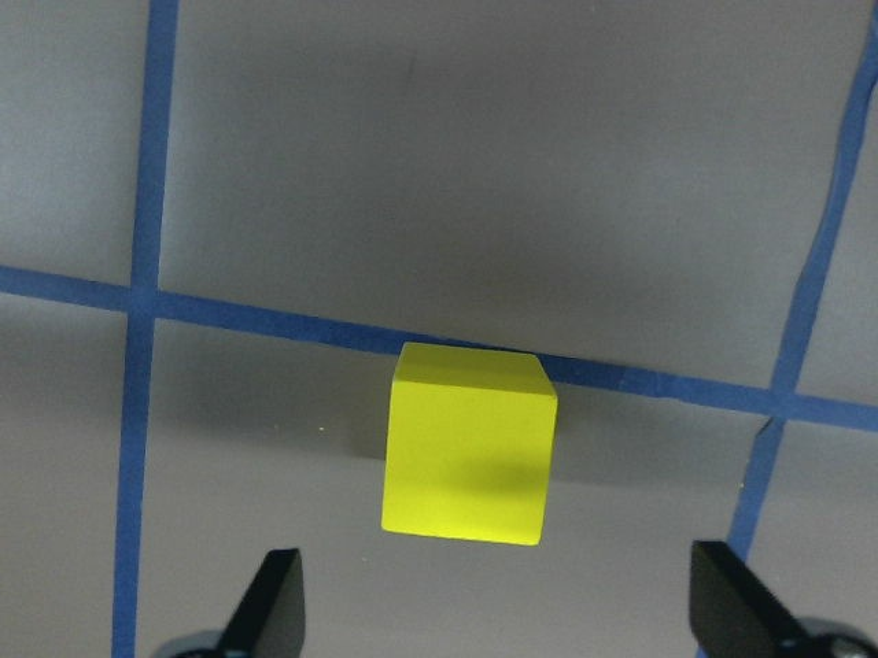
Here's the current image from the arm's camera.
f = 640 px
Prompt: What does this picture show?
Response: It shows a yellow block on a grey surface with blue tape lines, seen from between the dark fingers of a gripper.

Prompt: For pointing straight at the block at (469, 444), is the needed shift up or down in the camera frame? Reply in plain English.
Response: It's up.

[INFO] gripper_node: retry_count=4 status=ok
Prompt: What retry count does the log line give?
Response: 4 retries

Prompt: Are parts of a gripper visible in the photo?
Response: Yes, parts of a gripper are visible.

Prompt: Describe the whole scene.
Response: A bright yellow block sits on a plain grey surface marked with crossing strips of blue tape. The block is next to one of the strips, near the middle of the view. The dark tips of a gripper show at the bottom left and bottom right.

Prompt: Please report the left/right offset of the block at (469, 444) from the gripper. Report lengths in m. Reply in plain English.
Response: From here, 0.005 metres left.

